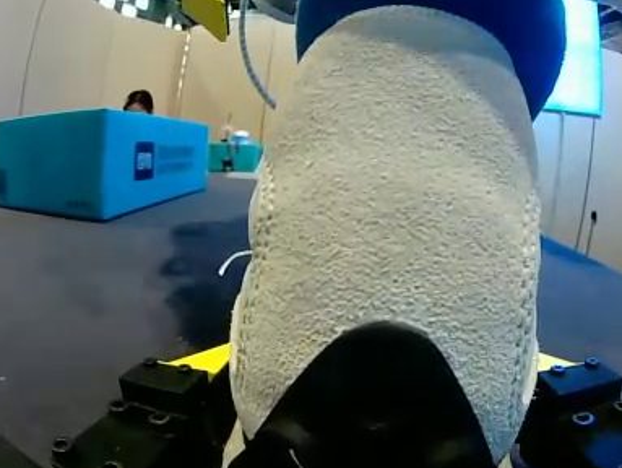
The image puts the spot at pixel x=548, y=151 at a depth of 1.80 metres.
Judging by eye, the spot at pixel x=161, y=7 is 4.75 metres from the camera.
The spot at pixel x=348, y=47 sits 0.07 metres from the camera.
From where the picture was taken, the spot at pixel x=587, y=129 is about 1.70 metres away.
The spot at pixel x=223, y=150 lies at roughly 1.82 metres from the camera.
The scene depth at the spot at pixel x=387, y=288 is 0.06 metres.
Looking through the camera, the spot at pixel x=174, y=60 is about 2.46 metres away.
